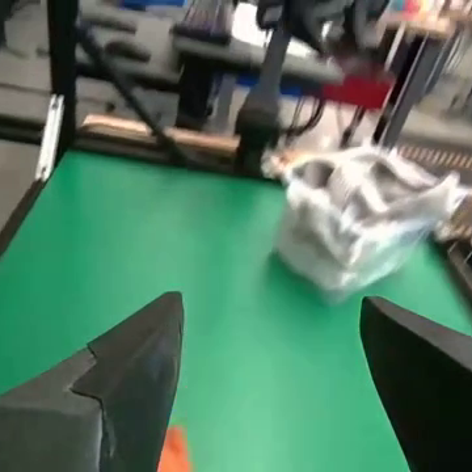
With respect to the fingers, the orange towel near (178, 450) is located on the left.
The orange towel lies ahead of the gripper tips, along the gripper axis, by 22.6 cm.
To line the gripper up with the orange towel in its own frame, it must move 28.8 cm down.
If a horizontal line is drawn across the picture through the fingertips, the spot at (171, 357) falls below it.
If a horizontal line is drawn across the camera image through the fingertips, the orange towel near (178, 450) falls below it.
